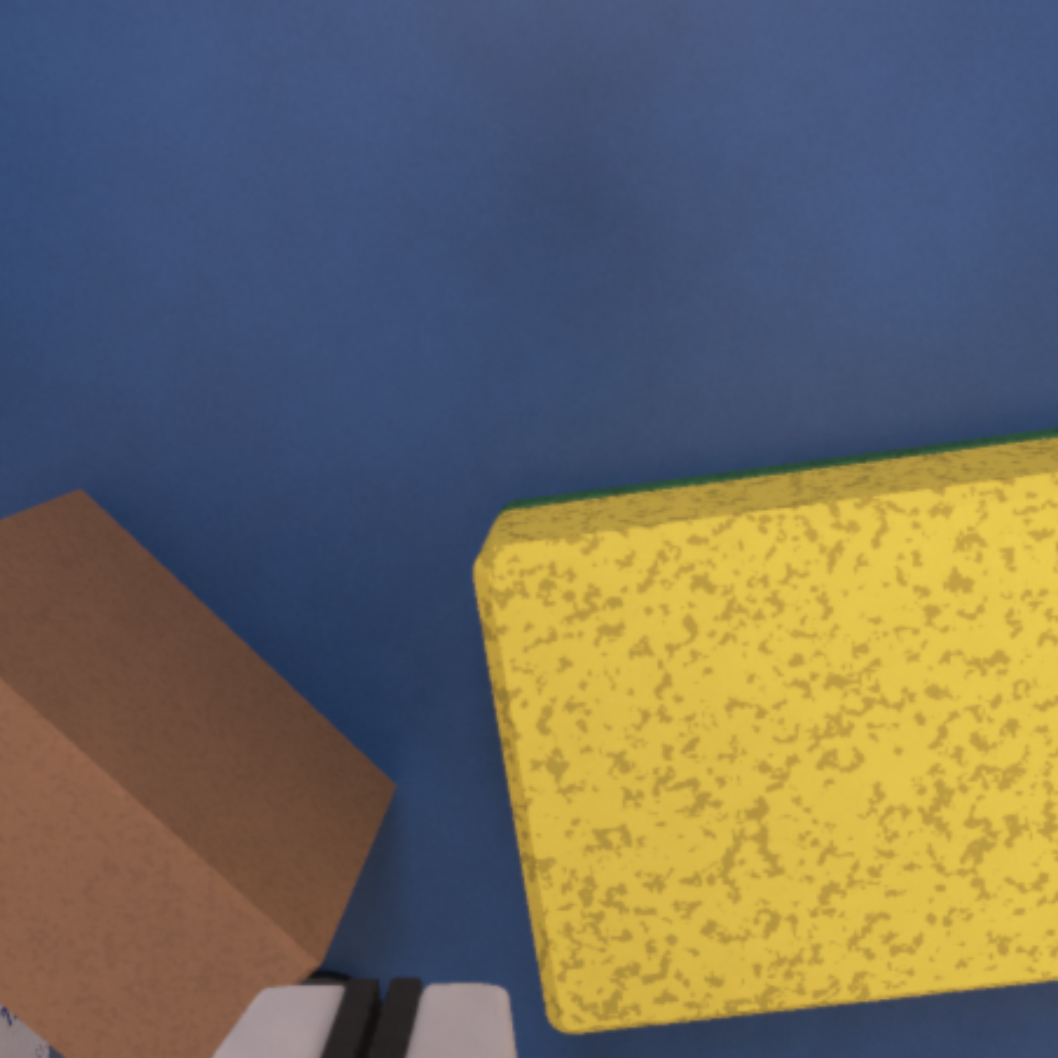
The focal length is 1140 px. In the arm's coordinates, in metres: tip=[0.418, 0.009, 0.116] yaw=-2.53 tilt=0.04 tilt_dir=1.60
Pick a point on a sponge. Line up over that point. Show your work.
Sponge: at (923, 717)
Spot straight below the gripper: (487, 688)
Error right in the image ≈ 0.053 m
Error up in the image ≈ 0.008 m, ignoring height (the point only appears below the landing spot because of the viewpoint)
Image right, in the arm's axes = (cos(yaw), sin(yaw)) = (cos(-2.53), sin(-2.53)) = (-0.819, -0.574)
Image up, in the arm's axes = (-sin(yaw), cos(yaw)) = (0.574, -0.819)
Move = error right · image right + error up · image up = 0.053 · (-0.819, -0.574) + 0.008 · (0.574, -0.819) = (-0.039, -0.037) m
New position = tip + move = (0.418, 0.009) + (-0.039, -0.037) = (0.379, -0.028) m
Length of the move = √((-0.039)² + (-0.037)²) = 0.054 m
Lined up before moving (within 0.02 m)? 0.054 ≥ 0.02, so no
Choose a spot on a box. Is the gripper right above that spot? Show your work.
Box: at (92, 792)
Spot straight below the gripper: (487, 688)
Error right in the image ≈ -0.035 m
Error up in the image ≈ 0.006 m, ignoring height (the point only appears below the landing spot because of the viewpoint)
Image right, in the arm's axes = (cos(yaw), sin(yaw)) = (cos(-2.53), sin(-2.53)) = (-0.819, -0.574)
Image up, in the arm's axes = (-sin(yaw), cos(yaw)) = (0.574, -0.819)
Move = error right · image right + error up · image up = -0.035 · (-0.819, -0.574) + 0.006 · (0.574, -0.819) = (0.032, 0.015) m
New position = tip + move = (0.418, 0.009) + (0.032, 0.015) = (0.450, 0.024) m
Length of the move = √(0.032² + 0.015²) = 0.035 m
Lined up (within 0.02 m)? 0.035 ≥ 0.02, so no
